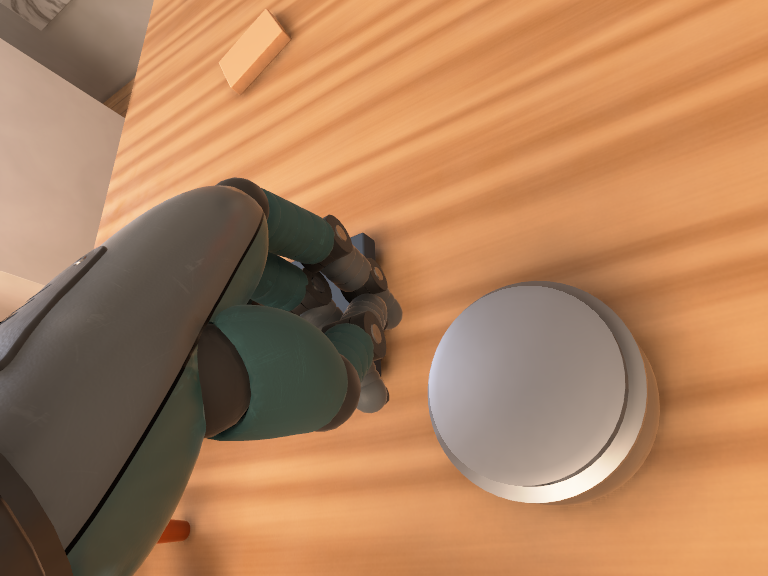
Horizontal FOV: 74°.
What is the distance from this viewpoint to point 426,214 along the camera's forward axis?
42.2 cm

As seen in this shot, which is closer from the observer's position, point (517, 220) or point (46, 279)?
point (517, 220)

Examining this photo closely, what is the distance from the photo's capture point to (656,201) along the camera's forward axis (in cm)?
31.9

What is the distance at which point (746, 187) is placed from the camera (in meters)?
0.293

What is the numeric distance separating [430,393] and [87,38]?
11.623 feet

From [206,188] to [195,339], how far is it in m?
0.051

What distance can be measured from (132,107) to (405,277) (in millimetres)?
729

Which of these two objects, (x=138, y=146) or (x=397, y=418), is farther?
(x=138, y=146)

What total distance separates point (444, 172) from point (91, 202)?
233.9 cm

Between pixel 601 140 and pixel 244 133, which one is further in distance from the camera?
pixel 244 133

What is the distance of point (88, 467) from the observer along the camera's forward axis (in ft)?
0.224

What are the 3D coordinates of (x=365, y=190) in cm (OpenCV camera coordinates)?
(-1.7, -9.1, 47.4)

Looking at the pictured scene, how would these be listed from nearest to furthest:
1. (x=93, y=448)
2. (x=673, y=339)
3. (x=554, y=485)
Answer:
(x=93, y=448), (x=554, y=485), (x=673, y=339)

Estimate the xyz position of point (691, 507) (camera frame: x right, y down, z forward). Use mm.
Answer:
(154, 110, 255)

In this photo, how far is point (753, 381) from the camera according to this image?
0.849 ft

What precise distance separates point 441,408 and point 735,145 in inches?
9.29

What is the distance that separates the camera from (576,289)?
0.869ft

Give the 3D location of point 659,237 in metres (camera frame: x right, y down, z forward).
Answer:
(0.168, -0.031, 0.310)

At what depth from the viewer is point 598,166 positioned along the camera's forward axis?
0.350 meters

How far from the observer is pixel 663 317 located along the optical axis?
293 mm

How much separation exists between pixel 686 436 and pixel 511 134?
0.247 m

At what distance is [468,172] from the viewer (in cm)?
41.2

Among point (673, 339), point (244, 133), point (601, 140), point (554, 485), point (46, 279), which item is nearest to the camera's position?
point (554, 485)
